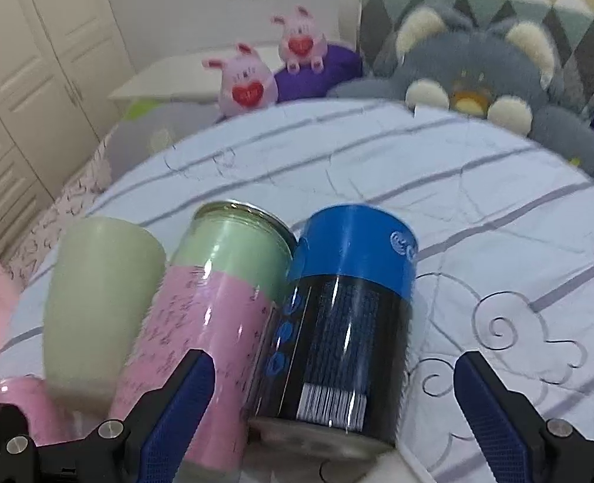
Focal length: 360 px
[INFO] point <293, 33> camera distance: 0.729 m.
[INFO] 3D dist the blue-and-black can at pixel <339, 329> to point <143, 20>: 1.891 m.
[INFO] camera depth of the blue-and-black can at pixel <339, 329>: 0.136 m.
